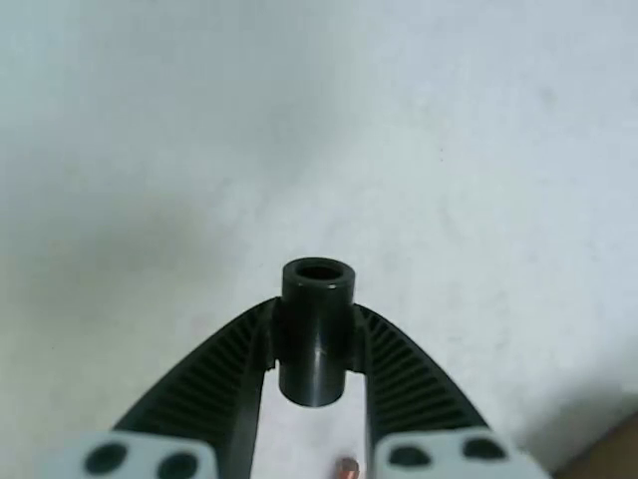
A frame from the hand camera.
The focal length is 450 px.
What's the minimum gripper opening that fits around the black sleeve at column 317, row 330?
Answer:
About 0.9in.
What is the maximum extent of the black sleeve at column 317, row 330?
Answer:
About 1.6in.
